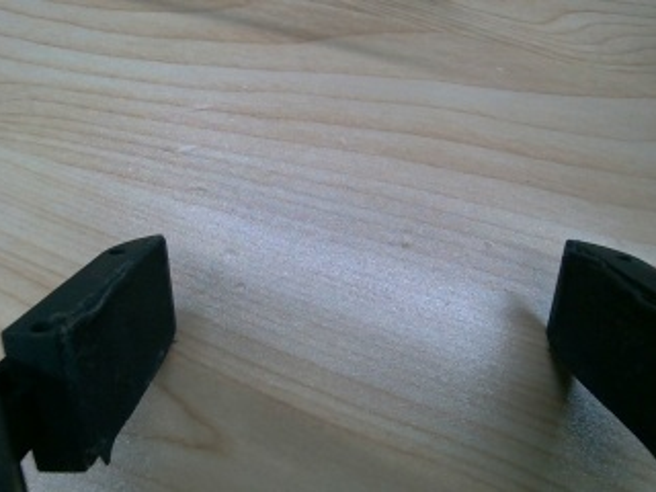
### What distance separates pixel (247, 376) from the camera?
Approximately 3.8 inches

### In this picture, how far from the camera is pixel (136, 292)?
Approximately 2.8 inches

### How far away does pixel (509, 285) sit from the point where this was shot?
Approximately 4.2 inches

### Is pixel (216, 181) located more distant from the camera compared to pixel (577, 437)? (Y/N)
Y

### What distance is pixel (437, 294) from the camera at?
Approximately 4.1 inches

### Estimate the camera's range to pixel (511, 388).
Approximately 3.7 inches

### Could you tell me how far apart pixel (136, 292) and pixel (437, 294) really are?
Approximately 2.6 inches

